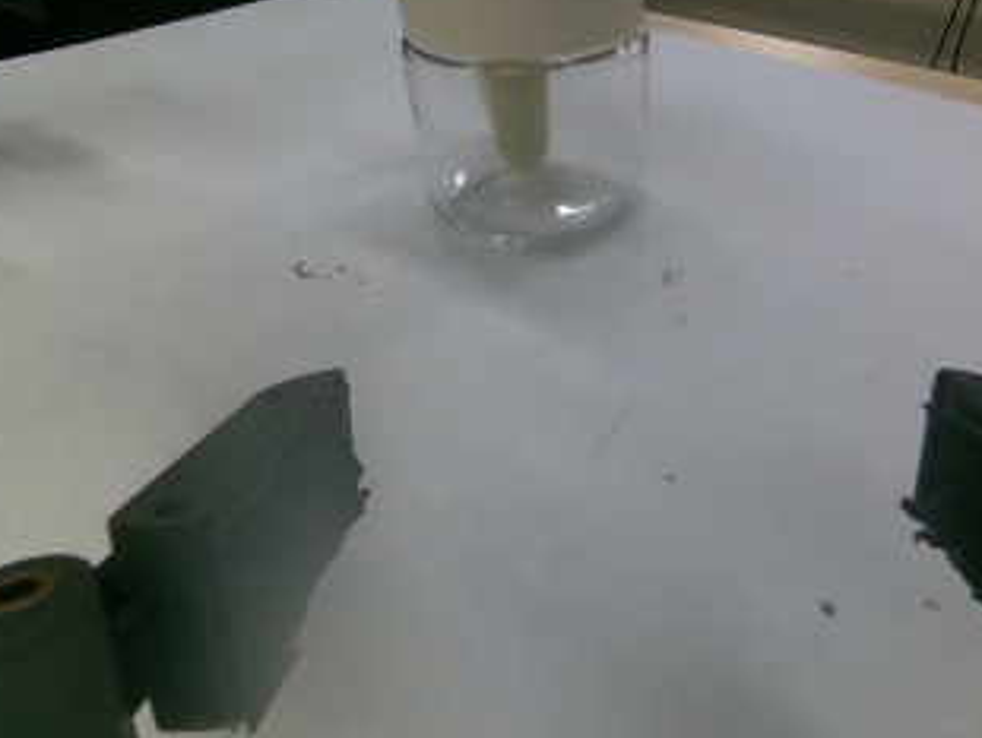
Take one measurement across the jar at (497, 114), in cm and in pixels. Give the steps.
Actual size ≈ 8.0 cm
Edge pixels: (413, 114), (644, 114)
Size in pixels = 644 - 413 = 231 px
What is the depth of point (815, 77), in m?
0.378
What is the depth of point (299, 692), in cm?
13.6
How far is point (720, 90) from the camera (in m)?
0.365
